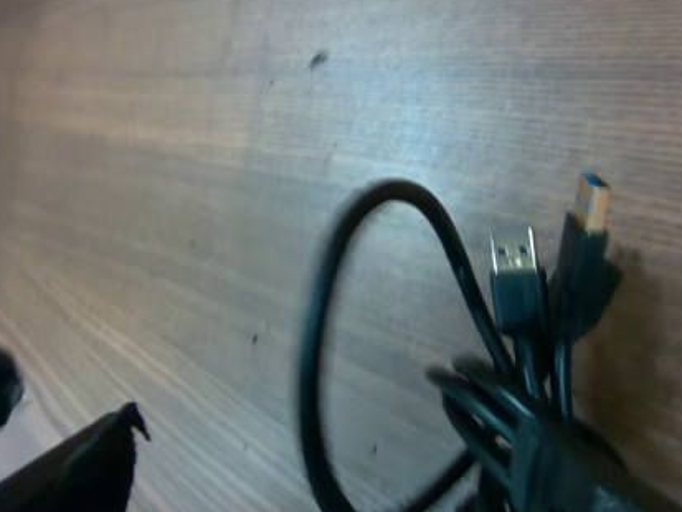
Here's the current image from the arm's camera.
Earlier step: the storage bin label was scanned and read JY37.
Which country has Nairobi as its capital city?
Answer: Nairobi is the capital city of Kenya.
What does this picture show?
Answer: A coiled dark cable with metal-tipped USB connectors lies on a wood-grain surface, with dark shapes at the lower left edge.
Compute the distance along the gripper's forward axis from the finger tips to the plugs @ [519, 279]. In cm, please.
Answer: 6.1 cm
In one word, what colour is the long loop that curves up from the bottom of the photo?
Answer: Black
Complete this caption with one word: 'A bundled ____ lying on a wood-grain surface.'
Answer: Cable
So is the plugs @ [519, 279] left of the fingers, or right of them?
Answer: Right
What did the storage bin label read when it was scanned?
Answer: JY37
